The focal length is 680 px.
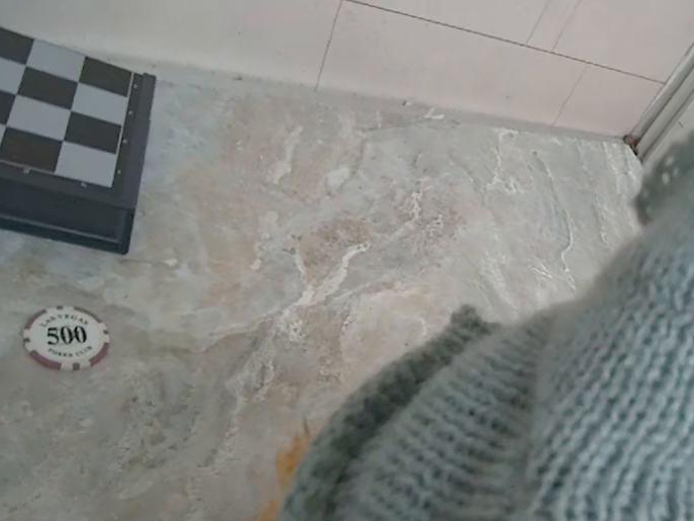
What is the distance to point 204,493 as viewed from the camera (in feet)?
1.322

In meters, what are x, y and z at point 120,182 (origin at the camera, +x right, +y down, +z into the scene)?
(-0.127, -0.039, 0.479)

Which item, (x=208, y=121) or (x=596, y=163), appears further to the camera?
(x=596, y=163)

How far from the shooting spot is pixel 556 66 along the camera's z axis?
77.3 cm

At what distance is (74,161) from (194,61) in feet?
0.674

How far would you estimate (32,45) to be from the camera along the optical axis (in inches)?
20.81

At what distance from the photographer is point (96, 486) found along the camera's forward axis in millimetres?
391

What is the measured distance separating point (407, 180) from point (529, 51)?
227 millimetres

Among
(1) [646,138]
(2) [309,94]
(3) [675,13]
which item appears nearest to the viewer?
(2) [309,94]

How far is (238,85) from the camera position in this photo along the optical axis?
2.101 ft

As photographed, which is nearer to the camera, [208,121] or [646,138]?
[208,121]

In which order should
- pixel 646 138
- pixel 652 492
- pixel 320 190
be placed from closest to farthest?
pixel 652 492 < pixel 320 190 < pixel 646 138

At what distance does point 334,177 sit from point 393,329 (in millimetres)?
147

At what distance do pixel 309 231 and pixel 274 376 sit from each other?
132 millimetres

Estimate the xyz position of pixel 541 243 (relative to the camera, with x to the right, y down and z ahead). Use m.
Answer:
(0.193, -0.016, 0.657)

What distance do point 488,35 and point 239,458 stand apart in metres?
0.485

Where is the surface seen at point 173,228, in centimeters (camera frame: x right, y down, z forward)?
(-10.8, -1.6, 52.0)

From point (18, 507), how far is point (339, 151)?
0.362 m

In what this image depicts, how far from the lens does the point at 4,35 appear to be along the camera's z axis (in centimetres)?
52.4

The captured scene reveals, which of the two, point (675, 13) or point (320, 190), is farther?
point (675, 13)

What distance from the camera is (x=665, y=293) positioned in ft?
0.255

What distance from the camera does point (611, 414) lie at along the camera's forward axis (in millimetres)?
71

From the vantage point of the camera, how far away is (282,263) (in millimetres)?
531
